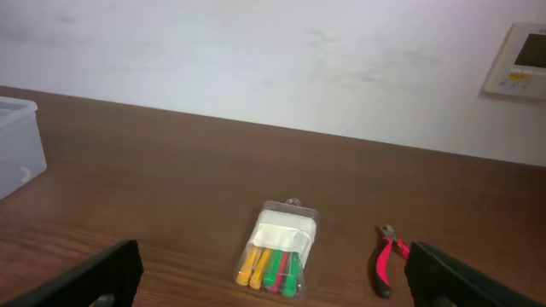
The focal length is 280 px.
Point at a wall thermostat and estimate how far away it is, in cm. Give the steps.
Location: (516, 78)
Edge pixels: (514, 23), (514, 95)
Span in pixels = 95 − 23 = 72 px
Physical span ≈ 13.1 cm
Distance = focal length × physical span ÷ span in pixels = 280 × 13.1 ÷ 72 = 50.9 cm
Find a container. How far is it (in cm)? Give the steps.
Location: (21, 152)
Edge pixels: (23, 100), (23, 184)
Span in pixels = 184 − 100 = 84 px
Physical span ≈ 11.3 cm
Distance = focal length × physical span ÷ span in pixels = 280 × 11.3 ÷ 84 = 37.7 cm
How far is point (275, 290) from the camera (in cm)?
27.0
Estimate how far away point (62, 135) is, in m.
0.502
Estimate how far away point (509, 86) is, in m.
0.521
